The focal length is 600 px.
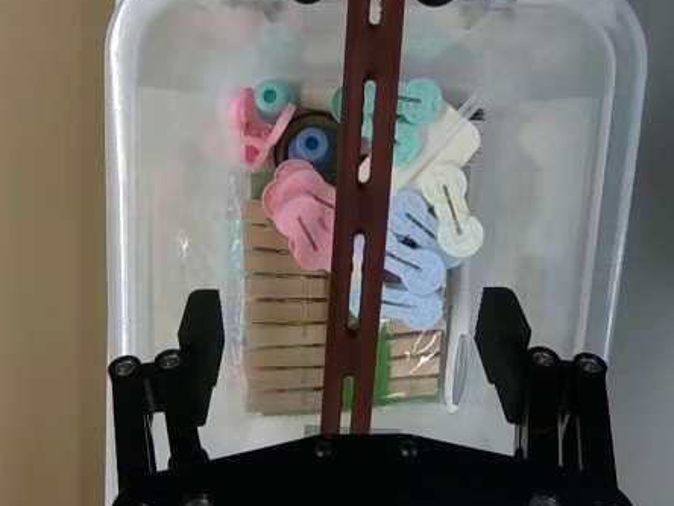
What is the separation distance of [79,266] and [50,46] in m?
0.156

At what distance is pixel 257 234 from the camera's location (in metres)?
0.366

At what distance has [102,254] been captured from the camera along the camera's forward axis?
430mm

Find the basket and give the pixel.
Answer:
[154,184]

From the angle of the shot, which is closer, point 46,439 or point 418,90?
point 418,90

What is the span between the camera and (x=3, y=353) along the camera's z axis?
446mm

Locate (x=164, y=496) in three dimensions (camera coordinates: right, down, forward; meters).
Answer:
(-0.032, 0.046, 0.110)

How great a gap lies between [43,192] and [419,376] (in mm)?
295

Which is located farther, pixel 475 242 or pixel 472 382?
pixel 472 382

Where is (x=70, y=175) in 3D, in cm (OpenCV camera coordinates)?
(-19.1, -5.6, 41.7)

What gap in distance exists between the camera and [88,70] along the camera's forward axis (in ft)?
1.313

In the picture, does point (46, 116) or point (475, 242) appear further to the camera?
point (46, 116)

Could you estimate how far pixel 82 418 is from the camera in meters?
0.455

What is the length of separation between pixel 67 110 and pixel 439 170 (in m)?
0.260

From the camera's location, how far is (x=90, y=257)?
0.430 m

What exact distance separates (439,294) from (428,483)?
240mm

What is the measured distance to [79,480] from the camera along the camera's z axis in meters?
0.463

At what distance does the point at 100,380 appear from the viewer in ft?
1.472
